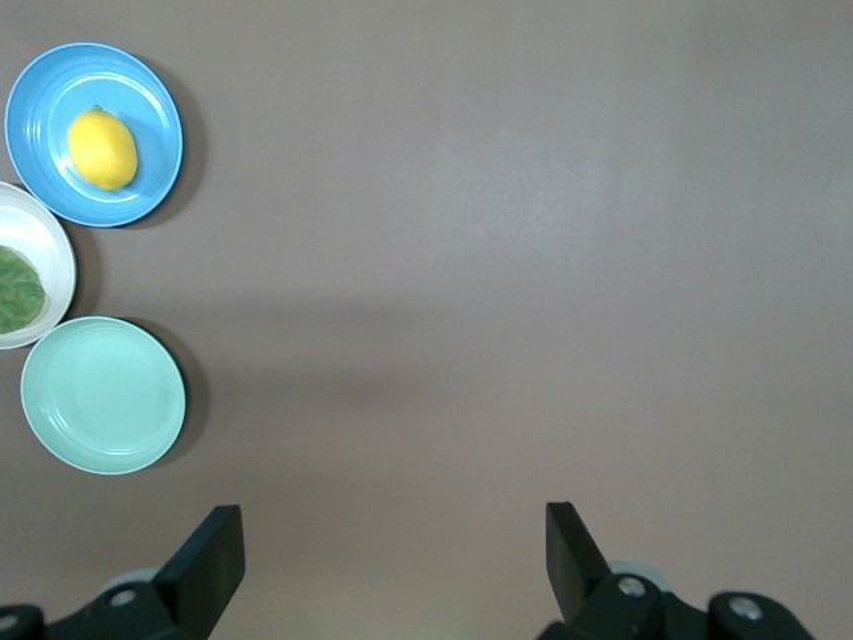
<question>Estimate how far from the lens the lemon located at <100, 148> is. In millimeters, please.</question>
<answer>537 millimeters</answer>
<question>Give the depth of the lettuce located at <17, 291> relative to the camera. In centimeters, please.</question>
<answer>59.9 centimeters</answer>
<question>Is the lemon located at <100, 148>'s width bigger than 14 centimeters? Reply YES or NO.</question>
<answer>NO</answer>
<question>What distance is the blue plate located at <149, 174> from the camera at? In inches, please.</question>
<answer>23.5 inches</answer>
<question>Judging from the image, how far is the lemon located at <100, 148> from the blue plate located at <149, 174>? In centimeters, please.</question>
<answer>6.4 centimeters</answer>
